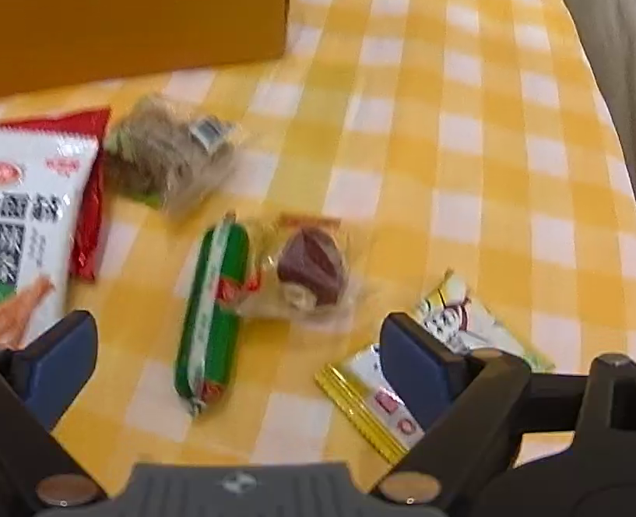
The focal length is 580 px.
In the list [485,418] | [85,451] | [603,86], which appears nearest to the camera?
[485,418]

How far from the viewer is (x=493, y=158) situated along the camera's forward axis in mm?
318

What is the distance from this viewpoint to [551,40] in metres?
0.39

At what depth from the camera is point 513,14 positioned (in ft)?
1.33

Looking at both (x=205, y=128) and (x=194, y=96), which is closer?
(x=205, y=128)

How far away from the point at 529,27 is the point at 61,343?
408 mm

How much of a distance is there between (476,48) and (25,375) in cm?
36.4

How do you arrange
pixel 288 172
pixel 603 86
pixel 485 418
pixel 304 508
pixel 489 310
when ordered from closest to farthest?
pixel 304 508, pixel 485 418, pixel 489 310, pixel 288 172, pixel 603 86

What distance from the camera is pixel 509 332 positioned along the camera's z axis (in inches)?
9.70

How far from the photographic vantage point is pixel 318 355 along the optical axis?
0.25 meters

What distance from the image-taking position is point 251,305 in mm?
237

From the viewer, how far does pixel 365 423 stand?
0.746ft

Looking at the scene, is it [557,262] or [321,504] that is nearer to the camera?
[321,504]

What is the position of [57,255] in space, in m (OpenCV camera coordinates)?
(-0.111, 0.001, 0.235)

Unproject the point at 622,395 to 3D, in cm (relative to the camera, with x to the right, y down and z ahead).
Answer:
(5.0, 2.3, 8.4)

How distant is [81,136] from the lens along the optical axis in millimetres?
260

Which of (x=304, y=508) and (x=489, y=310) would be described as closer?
(x=304, y=508)

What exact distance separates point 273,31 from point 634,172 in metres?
0.38

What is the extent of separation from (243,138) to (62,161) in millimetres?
90

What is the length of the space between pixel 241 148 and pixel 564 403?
247mm

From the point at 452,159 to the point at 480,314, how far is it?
10.2 centimetres

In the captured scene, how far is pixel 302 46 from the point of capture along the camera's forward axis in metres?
0.36

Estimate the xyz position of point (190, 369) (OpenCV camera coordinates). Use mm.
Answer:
(-48, 43, 218)
